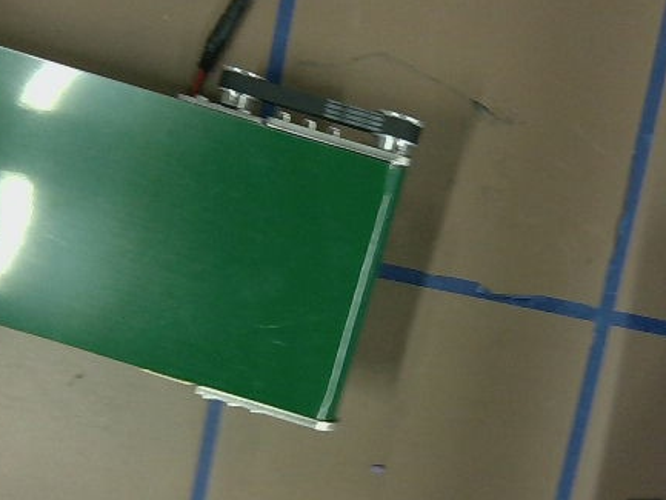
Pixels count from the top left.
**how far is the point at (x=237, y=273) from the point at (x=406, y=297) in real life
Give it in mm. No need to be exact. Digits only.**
124

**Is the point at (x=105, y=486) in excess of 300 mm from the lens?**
yes

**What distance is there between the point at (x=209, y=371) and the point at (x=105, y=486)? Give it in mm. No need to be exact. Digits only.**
154

